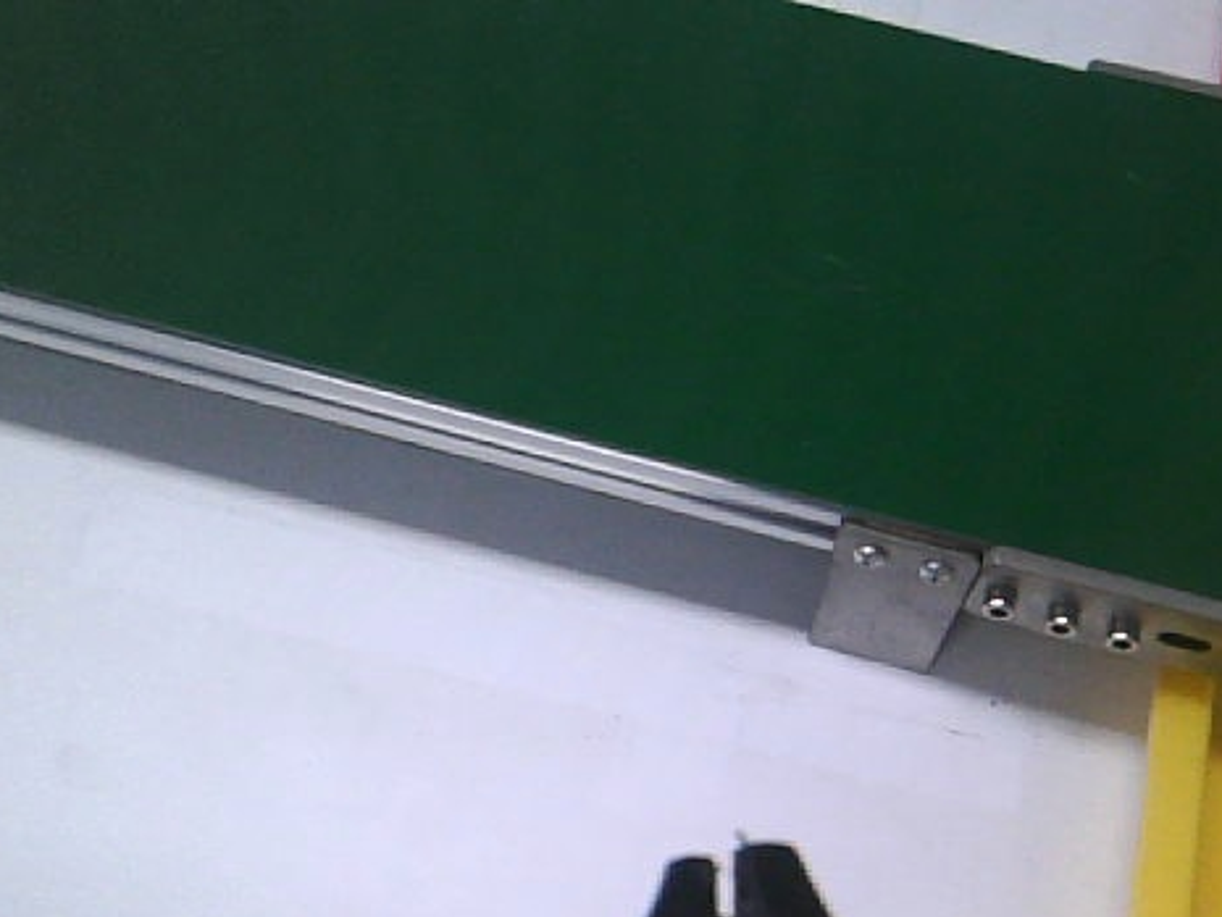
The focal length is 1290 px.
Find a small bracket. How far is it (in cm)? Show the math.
Pixel: (900, 584)
Opposite edges: (827, 578), (957, 613)
Span in pixels = √((957 - 827)² + (613 - 578)²) = 135 px
Actual span ≈ 3.3 cm
Depth = focal length × actual span / span in pixels = 1290 × 3.3 / 135 = 31.5 cm
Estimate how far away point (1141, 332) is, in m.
0.318
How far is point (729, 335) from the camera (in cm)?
31.3
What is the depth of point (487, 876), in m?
0.326
